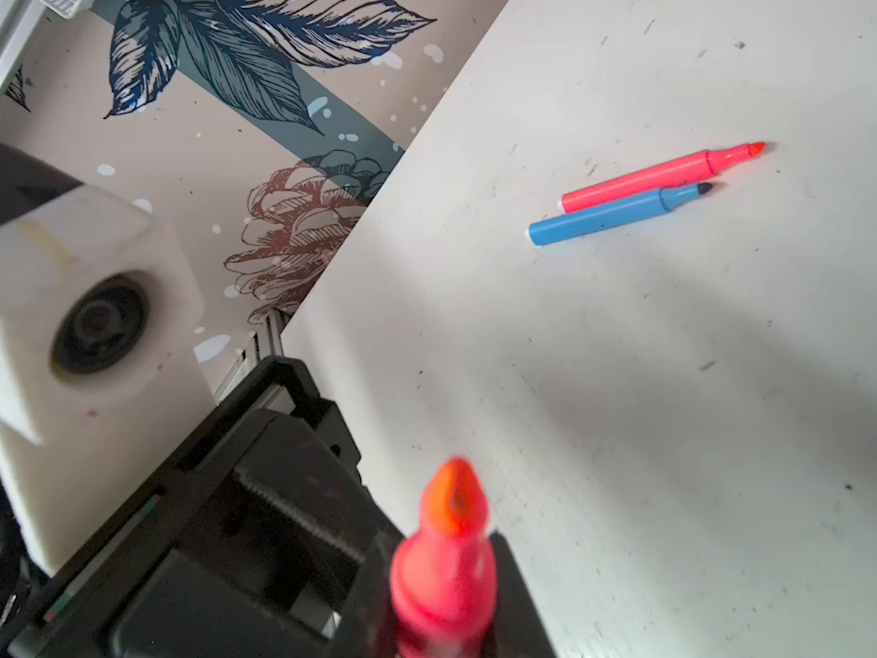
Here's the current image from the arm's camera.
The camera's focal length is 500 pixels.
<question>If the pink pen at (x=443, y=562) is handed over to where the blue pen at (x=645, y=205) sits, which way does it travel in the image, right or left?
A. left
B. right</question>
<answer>B</answer>
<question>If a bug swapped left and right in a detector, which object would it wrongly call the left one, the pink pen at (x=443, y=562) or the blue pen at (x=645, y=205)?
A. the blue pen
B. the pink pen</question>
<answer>A</answer>
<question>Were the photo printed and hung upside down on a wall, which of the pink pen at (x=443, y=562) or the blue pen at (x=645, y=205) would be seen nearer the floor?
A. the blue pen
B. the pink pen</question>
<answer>A</answer>
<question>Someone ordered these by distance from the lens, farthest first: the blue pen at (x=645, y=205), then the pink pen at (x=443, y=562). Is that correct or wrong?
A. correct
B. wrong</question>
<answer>A</answer>
